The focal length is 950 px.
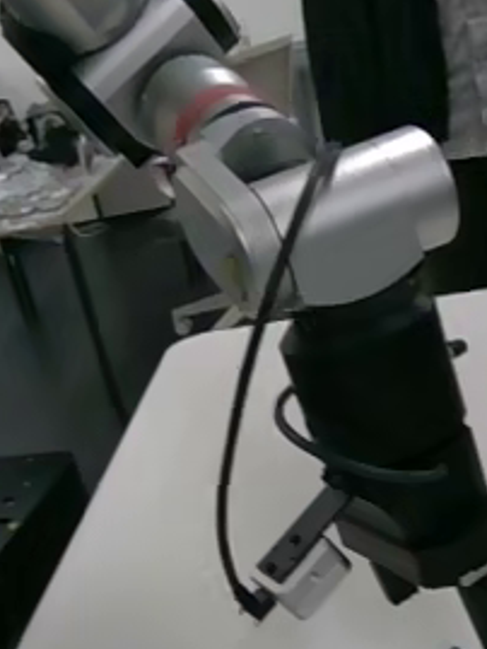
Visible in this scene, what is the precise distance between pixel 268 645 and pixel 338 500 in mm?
193

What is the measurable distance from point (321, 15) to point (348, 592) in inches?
38.85

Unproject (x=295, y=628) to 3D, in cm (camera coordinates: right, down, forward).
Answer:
(3.6, 21.4, 65.2)

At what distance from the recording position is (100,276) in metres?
4.593

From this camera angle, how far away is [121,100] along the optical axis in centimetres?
64.4

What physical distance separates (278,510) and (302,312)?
37.3 cm

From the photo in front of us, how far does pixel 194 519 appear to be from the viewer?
2.707 feet

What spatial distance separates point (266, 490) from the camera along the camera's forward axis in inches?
33.41

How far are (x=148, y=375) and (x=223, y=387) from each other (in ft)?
7.147

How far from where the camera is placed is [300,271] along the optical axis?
0.447 metres

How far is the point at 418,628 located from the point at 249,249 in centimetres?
32.2

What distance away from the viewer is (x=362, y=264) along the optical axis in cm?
45.9

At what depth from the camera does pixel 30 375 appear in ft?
11.629

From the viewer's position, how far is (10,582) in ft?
6.610

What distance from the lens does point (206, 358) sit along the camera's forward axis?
1.205 meters

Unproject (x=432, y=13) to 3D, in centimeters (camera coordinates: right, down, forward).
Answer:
(27.7, -45.1, 140.1)

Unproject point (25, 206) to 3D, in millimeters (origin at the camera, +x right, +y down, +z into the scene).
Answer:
(-678, -364, 3108)
